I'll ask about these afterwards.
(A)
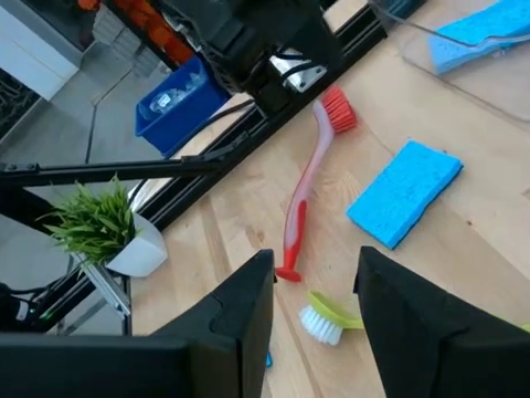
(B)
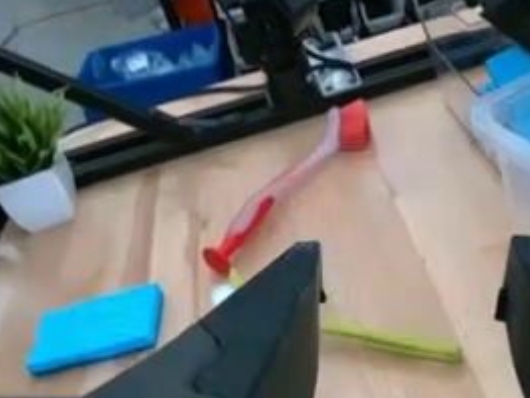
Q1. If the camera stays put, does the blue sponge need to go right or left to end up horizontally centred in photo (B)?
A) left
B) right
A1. B

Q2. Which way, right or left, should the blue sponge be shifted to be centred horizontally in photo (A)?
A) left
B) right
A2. A

